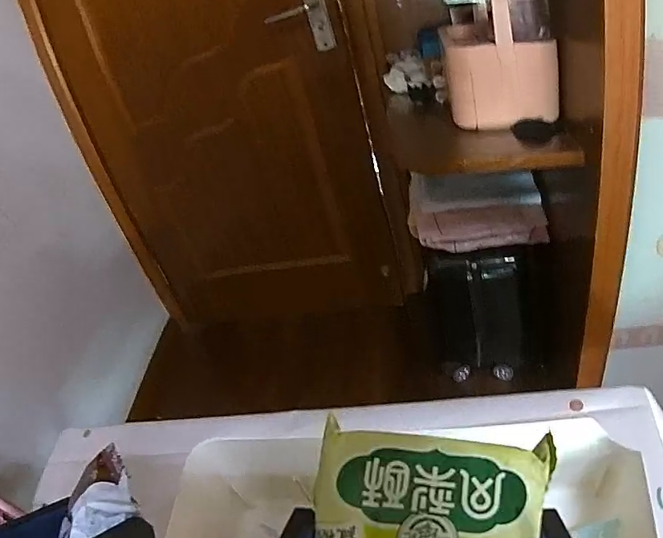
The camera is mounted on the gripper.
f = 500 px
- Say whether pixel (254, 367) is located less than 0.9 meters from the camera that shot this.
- No
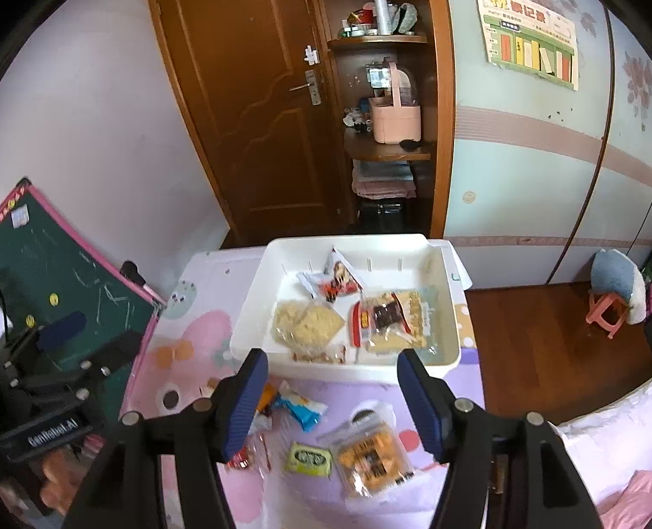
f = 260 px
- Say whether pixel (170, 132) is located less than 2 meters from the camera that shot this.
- Yes
